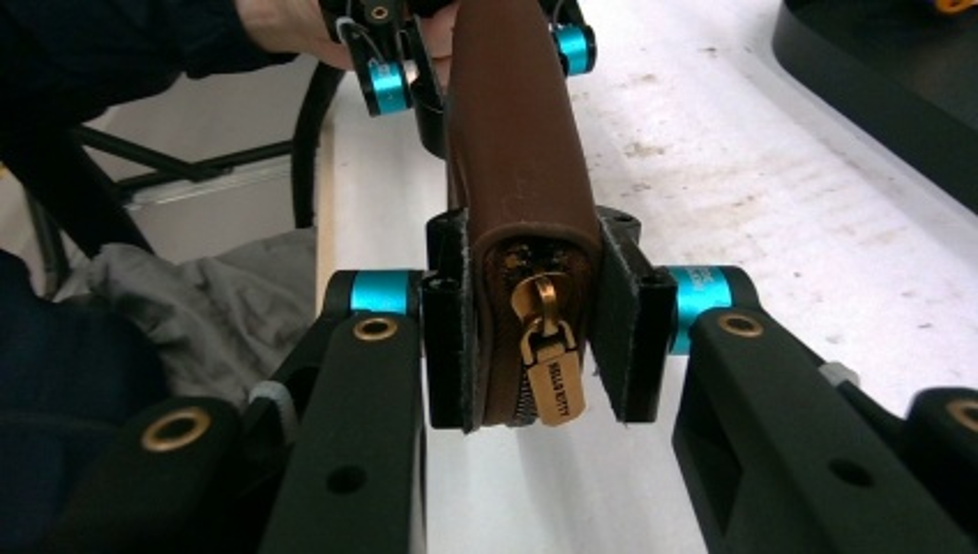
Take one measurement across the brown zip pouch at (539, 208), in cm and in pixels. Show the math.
Real span ≈ 2.6 cm
Edge pixels: (468, 216), (594, 203)
Span in pixels = sqrt((594 - 468)^2 + (216 - 203)^2) = 127 px
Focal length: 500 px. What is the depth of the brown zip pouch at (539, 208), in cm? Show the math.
Distance from the camera = focal length * real span / span in pixels = 500 * 2.6 / 127 = 10.2 cm
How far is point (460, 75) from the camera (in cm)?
13.4
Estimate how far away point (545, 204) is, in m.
0.099
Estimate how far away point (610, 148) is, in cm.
28.1
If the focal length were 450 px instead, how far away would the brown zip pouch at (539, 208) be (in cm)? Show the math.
Distance from the camera = focal length * real span / span in pixels = 450 * 2.6 / 127 = 9.2 cm
